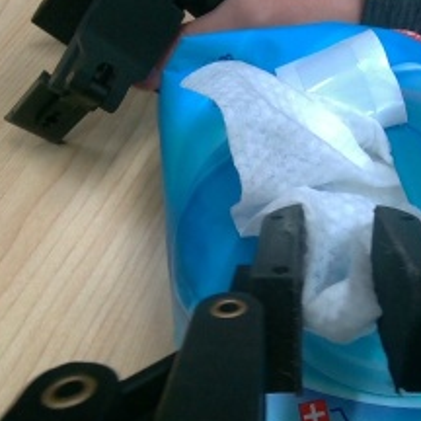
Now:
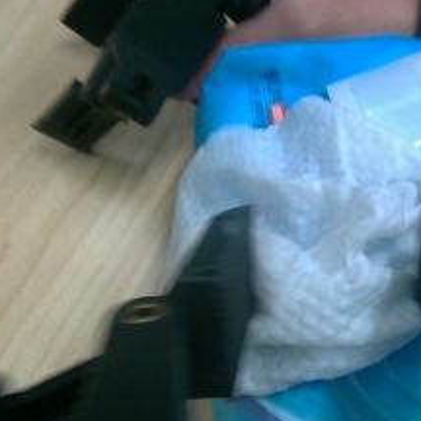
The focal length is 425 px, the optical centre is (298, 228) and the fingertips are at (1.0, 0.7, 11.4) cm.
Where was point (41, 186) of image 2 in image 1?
[15, 174]
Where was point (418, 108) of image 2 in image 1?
[355, 84]
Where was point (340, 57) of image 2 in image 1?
[288, 42]
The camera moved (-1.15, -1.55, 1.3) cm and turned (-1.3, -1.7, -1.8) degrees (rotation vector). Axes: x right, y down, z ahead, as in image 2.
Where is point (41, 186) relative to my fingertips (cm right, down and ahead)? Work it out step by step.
Match in image 1: (15, 174)
Lens distortion: small
Corrected for the turn = (15, 174) rotated by (1.3, 1.7, 1.8) degrees = (34, 157)
Disparity in y = 157 - 186 = -29 px
Pixels from centre = 157 - 228 = -71 px
Depth = (focal length * move down - pixels from centre * move ahead) / disparity = (425 * (-1.55) - (-71) * 1.3) / (-29) = (-658.75 - (-92.3)) / (-29) = -566.45 / (-29) = 19.5 cm
Right of the camera = (x - centre x) * depth / focal length = (41 - 298) * 19.5 / 425 = -11.8 cm
Down from the camera = (y - centre y) * depth / focal length = (186 - 228) * 19.5 / 425 = -1.9 cm
From the fingertips = (right, down, depth) - fingertips = (-11.8, -1.9, 19.5) - (1.0, 0.7, 11.4) = (-12.8, -2.6, 8.1) cm
Would closing now pinch that exact spot? no
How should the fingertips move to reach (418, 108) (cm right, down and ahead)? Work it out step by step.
Match in image 1: (355, 84)
Lens distortion: small
Corrected for the turn = (355, 84) rotated by (1.3, 1.7, 1.8) degrees = (373, 75)
Disparity in x = 373 - 418 = -45 px
Pixels from centre = 373 - 298 = 75 px
Depth = (focal length * move right - pixels from centre * move ahead) / disparity = (425 * (-1.15) - 75 * 1.3) / (-45) = (-488.75 - 97.5) / (-45) = -586.25 / (-45) = 13.0 cm
Right of the camera = (x - centre x) * depth / focal length = (418 - 298) * 13.0 / 425 = 3.7 cm
Down from the camera = (y - centre y) * depth / focal length = (108 - 228) * 13.0 / 425 = -3.7 cm
From the fingertips = (right, down, depth) - fingertips = (3.7, -3.7, 13.0) - (1.0, 0.7, 11.4) = (2.7, -4.4, 1.6) cm
Would closing now pinch that exact spot? no
